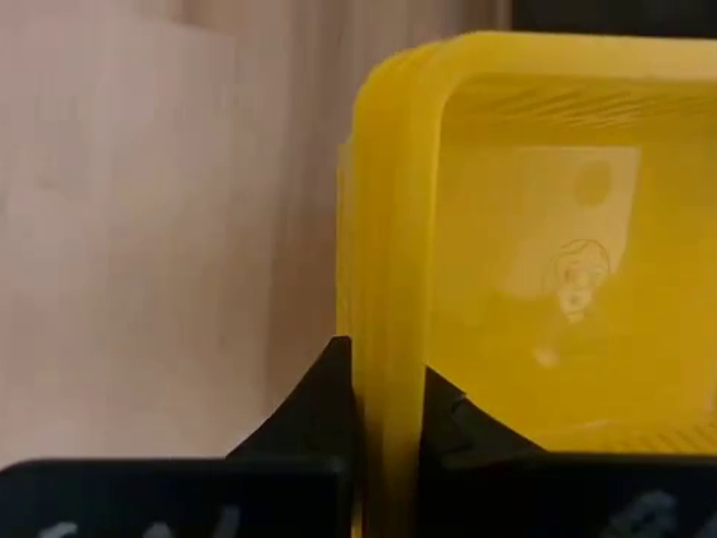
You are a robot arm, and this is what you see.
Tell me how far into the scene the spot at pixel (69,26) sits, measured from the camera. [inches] 5.8 inches
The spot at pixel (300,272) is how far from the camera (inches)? 7.3 inches
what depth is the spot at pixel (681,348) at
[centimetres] 17.0 centimetres
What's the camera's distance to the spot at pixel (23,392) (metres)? 0.145 metres
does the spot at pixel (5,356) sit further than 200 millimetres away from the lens no
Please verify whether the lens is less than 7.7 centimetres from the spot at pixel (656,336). no
